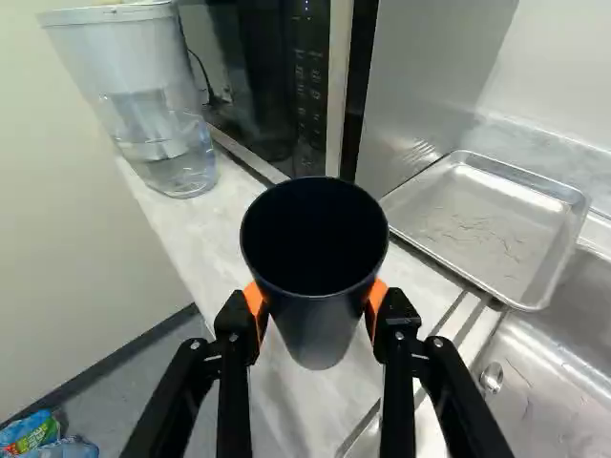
1. Distance of pixel x=132, y=174 relative to pixel x=371, y=320, in cm?
58.1
2. Distance of pixel x=554, y=66 relative to pixel x=401, y=393, in cm?
57.9
3. Distance of pixel x=404, y=145 relative to pixel x=361, y=178, in cm?
9.3
4. Estimate the camera's range to pixel x=401, y=393. Report lengths in cm.
9.6
5. camera to pixel x=404, y=145 distance pls
Report lengths in cm.
32.3
6. Is pixel x=361, y=178 or is pixel x=371, y=320 the farther one from the camera?
pixel x=361, y=178
7. Tell me the distance from the camera to pixel x=188, y=75. Report lengths in cm.
32.5
8. Of pixel x=554, y=66 and pixel x=132, y=174, is the latter farther from the camera? Reply YES or NO.
YES.
